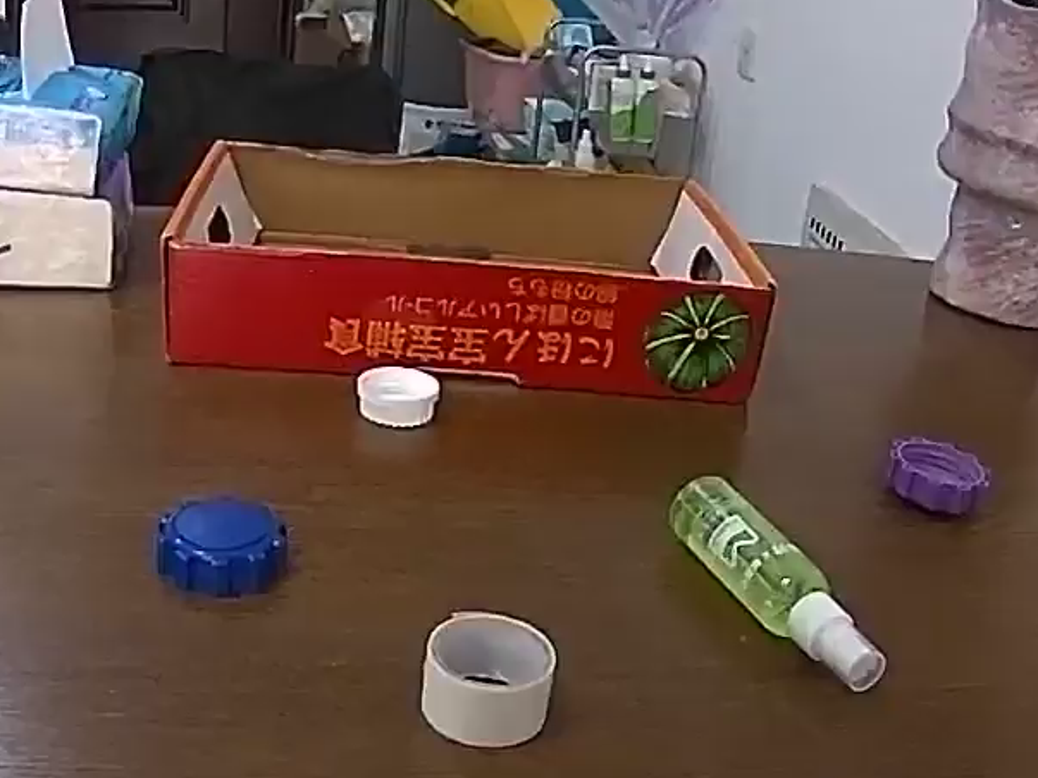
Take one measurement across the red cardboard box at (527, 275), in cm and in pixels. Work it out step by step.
Real span ≈ 32.4 cm
Opposite edges: (163, 249), (772, 294)
Span in the image = √((772 - 163)² + (294 - 249)²) = 611 px
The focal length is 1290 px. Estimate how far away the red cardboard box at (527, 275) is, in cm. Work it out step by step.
Depth = focal length · real span / span in the image = 1290 · 32.4 / 611 = 68.4 cm
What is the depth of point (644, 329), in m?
0.678
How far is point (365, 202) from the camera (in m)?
0.872
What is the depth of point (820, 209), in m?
1.828
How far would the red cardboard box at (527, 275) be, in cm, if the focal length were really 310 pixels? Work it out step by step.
Depth = focal length · real span / span in the image = 310 · 32.4 / 611 = 16.4 cm
